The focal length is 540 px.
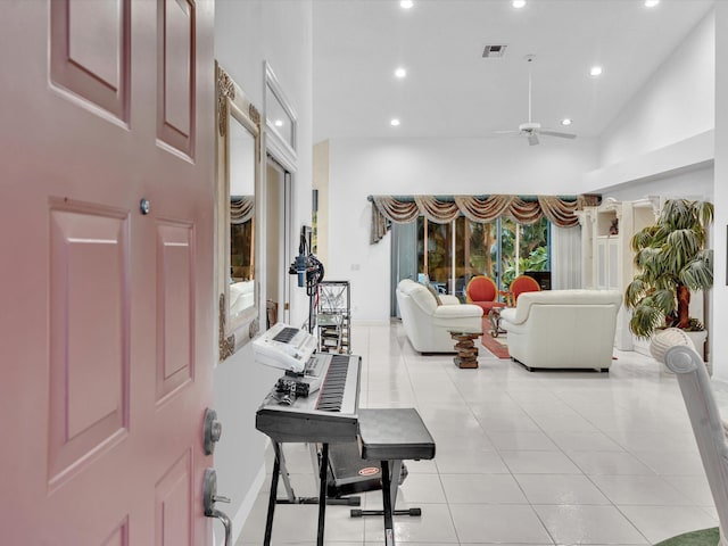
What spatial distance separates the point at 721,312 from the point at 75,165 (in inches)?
247

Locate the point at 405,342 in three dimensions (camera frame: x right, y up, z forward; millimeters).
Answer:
(631, -1063, 8266)

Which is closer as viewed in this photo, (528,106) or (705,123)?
(705,123)

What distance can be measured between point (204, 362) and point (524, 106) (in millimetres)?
8894

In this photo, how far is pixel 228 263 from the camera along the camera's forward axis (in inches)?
89.3

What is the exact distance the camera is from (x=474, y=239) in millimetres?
10883

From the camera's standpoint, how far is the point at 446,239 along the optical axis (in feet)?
35.9

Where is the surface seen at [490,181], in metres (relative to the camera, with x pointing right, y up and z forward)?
(2.40, 1.74, 10.31)

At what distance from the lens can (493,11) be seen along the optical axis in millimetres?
6551

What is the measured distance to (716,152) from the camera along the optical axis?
5.54m

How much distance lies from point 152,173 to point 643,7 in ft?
24.3

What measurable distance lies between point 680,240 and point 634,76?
3.22 metres

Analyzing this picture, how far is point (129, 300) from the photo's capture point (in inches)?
29.7

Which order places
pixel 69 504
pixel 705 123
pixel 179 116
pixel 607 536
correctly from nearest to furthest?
1. pixel 69 504
2. pixel 179 116
3. pixel 607 536
4. pixel 705 123

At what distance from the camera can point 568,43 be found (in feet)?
23.7

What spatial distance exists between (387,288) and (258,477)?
7450mm

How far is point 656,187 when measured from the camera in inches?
310

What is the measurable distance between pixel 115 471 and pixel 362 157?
32.6 feet

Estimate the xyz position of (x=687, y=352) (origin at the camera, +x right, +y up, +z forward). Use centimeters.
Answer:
(74, -18, 125)

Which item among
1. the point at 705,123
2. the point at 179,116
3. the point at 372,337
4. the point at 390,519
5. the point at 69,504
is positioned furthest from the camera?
the point at 372,337

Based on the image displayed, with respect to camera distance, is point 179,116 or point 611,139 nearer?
point 179,116

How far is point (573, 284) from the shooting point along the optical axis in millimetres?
10773

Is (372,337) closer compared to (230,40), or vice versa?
(230,40)
